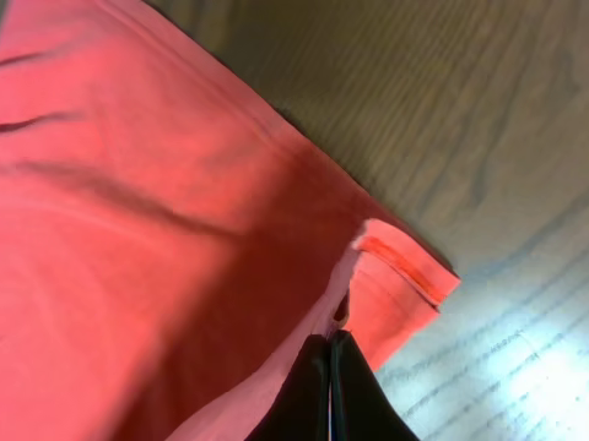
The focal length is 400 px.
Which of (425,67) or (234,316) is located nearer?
(425,67)

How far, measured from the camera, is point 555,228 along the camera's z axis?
20.8 cm

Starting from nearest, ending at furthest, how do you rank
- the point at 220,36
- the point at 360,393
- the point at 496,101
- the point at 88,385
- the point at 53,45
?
1. the point at 360,393
2. the point at 496,101
3. the point at 220,36
4. the point at 53,45
5. the point at 88,385

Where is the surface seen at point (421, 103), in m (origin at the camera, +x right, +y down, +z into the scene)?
(0.072, -0.066, 0.218)

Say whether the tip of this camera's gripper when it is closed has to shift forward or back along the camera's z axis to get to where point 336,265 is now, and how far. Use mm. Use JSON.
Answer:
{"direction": "forward", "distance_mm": 146}

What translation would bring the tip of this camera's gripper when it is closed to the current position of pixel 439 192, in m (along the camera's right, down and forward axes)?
(0.076, -0.050, 0.126)

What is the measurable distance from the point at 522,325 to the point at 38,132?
1.091 ft

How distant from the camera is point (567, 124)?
0.656 ft

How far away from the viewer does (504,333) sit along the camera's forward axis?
0.222 m

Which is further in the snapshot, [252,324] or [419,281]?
[252,324]

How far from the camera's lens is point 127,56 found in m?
0.260

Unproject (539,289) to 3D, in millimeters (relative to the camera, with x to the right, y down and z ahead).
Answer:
(139, 39, 214)

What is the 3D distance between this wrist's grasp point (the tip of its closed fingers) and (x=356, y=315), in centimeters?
14.9

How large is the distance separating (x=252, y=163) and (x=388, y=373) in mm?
154

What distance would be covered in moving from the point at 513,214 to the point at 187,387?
0.778 feet

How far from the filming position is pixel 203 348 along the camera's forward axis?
10.68 inches

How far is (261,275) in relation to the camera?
254 mm

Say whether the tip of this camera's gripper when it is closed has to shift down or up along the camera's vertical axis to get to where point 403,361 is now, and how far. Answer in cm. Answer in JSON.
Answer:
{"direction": "down", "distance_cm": 5.2}

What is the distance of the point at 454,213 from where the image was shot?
0.220 meters

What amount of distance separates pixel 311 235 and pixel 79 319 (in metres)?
0.180

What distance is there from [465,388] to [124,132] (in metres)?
0.267

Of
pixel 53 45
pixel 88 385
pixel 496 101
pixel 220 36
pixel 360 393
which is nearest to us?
pixel 360 393

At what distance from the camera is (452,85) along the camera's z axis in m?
0.212

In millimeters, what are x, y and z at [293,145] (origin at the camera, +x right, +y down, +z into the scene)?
(0, -45, 239)

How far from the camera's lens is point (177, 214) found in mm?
264

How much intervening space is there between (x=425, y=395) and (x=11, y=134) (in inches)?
12.78

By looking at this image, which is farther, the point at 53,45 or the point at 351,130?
the point at 53,45
